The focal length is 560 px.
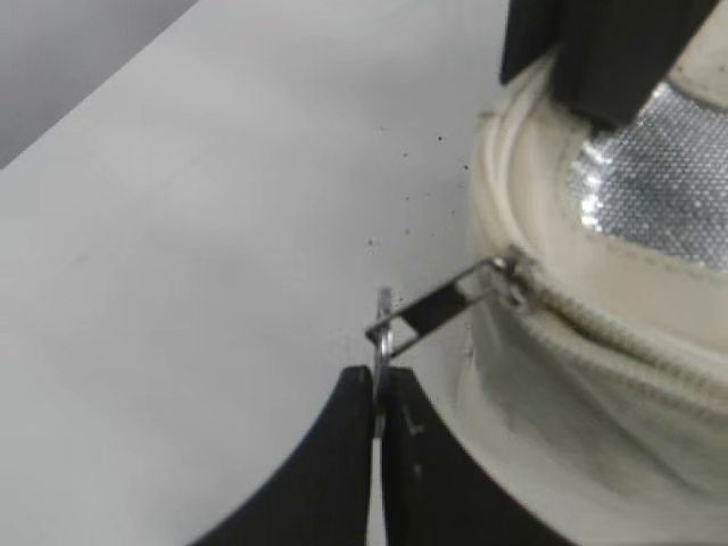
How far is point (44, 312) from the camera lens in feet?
0.65

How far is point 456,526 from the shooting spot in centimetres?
6.5

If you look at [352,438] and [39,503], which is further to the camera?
[39,503]

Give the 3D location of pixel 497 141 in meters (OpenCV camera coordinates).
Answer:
(0.022, -0.020, 0.095)

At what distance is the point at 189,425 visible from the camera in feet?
0.57

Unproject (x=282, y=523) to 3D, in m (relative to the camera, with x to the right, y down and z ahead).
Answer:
(-0.010, 0.031, 0.066)

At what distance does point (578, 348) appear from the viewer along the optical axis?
0.08 metres

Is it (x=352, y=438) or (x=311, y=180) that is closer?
(x=352, y=438)

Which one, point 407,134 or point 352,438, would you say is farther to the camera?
point 407,134

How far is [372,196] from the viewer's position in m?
0.21

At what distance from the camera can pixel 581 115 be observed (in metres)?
0.10

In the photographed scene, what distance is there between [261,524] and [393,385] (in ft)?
0.15

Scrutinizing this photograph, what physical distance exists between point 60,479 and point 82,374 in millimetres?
32

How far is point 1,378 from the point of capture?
7.26 inches

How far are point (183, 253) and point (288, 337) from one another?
5.3cm

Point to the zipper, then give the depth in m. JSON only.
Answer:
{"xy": [615, 329], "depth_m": 0.081}

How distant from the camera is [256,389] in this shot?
0.591 ft

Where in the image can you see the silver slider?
(512,276)

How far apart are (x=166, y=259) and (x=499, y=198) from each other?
5.85 inches
